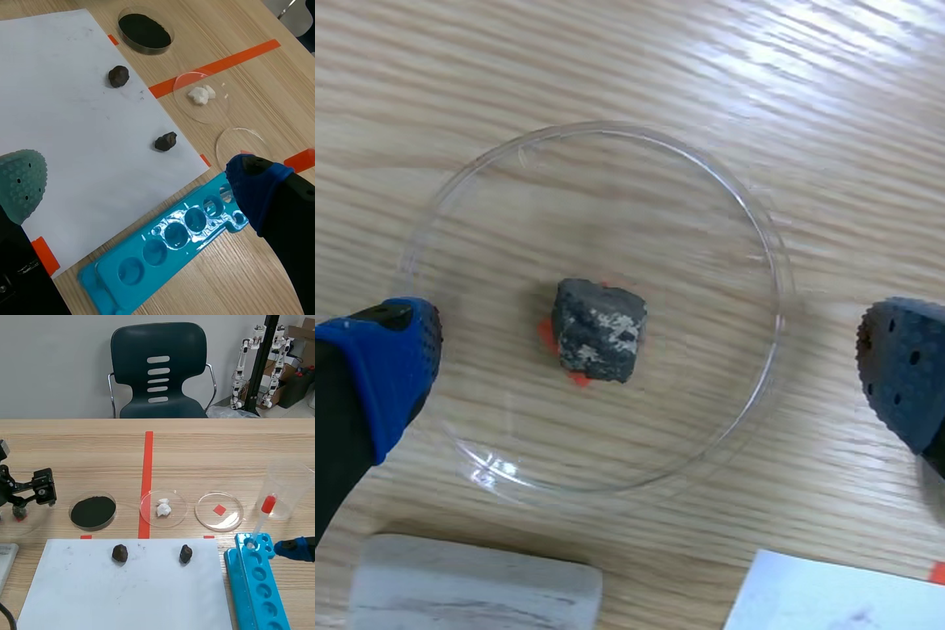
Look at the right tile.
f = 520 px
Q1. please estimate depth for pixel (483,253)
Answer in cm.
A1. 12.0 cm.

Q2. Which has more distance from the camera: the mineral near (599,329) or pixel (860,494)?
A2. Pixel (860,494).

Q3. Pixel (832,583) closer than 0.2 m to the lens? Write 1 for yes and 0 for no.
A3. 1

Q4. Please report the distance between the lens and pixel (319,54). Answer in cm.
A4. 10.5 cm.

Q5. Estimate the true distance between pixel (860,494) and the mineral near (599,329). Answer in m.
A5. 0.096 m.

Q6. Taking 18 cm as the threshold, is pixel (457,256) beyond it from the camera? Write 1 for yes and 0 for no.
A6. 0

